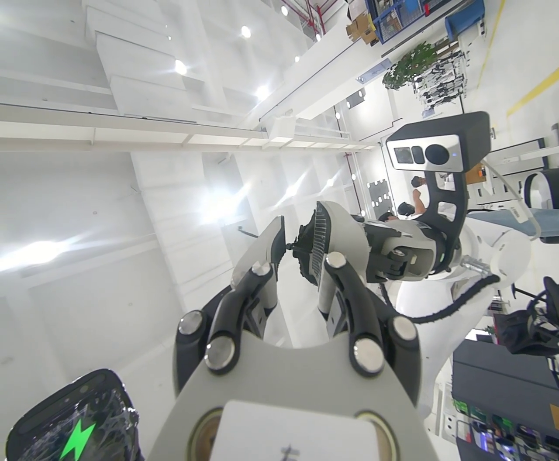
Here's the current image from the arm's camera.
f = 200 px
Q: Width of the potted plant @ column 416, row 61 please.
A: About 0.54 m
